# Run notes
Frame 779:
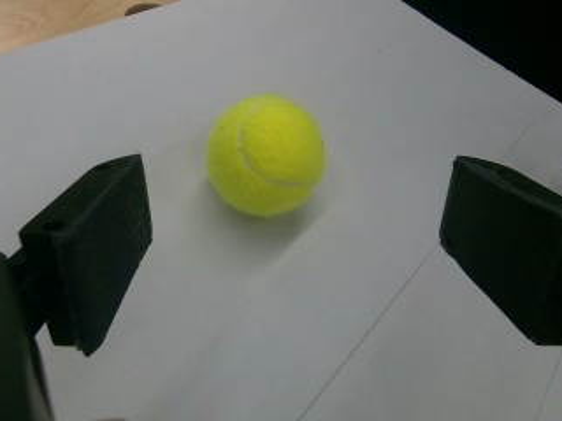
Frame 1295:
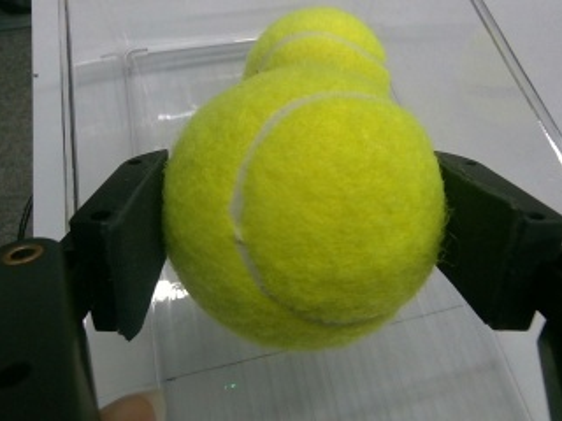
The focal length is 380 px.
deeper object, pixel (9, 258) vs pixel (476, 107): Pixel (476, 107).
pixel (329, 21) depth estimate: 15 centimeters.
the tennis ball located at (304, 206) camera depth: 8 centimeters.
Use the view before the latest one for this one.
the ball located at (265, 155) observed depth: 19 centimeters.
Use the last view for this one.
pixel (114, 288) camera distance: 8 centimeters.
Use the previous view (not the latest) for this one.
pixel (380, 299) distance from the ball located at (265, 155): 11 centimeters.
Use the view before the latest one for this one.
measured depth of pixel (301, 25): 37 centimeters.
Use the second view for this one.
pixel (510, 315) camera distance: 8 centimeters.
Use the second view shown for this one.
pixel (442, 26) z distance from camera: 26 centimeters.
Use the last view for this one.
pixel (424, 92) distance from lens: 23 centimeters.
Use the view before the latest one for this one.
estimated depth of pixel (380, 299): 22 centimeters.
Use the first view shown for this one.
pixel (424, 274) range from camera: 24 centimeters.
